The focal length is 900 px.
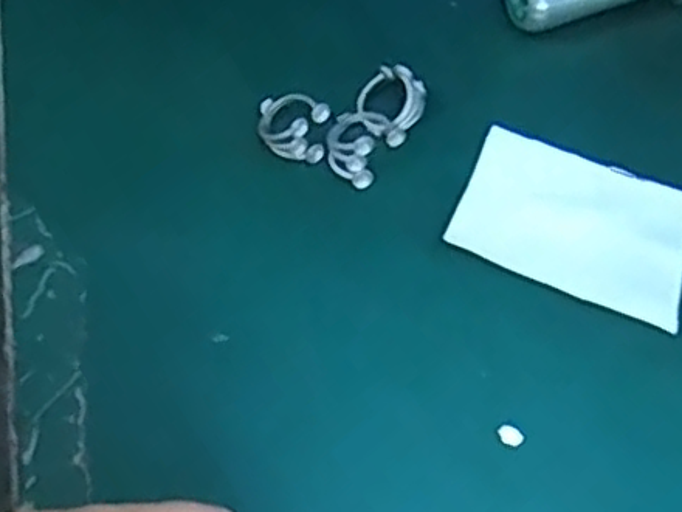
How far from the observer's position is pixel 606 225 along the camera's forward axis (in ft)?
0.960

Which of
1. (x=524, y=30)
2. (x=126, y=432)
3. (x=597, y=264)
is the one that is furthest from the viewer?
(x=524, y=30)

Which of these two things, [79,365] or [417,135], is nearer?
[79,365]

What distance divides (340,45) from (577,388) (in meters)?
0.138

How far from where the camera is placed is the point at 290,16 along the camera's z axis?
0.319m

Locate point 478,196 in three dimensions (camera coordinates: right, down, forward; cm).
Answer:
(4.4, -1.9, 29.3)

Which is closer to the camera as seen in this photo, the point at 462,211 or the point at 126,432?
the point at 126,432

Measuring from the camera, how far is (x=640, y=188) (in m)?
0.301

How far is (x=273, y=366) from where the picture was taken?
0.888ft

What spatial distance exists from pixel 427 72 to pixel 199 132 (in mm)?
80

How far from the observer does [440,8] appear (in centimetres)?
32.0

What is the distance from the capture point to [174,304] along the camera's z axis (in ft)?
0.901

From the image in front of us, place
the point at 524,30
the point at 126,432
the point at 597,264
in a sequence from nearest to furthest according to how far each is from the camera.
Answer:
the point at 126,432, the point at 597,264, the point at 524,30

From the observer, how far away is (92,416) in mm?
260

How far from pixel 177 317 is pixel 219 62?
3.70 inches

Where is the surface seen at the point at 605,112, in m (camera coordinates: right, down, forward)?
(0.090, -0.049, 0.312)

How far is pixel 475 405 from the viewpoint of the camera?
0.268 metres

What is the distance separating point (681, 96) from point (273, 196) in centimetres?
14.5

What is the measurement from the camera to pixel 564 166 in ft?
0.987

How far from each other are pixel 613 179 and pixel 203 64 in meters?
0.143

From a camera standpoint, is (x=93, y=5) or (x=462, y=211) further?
(x=93, y=5)

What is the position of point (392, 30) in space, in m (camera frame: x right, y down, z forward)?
(0.018, -0.078, 0.315)
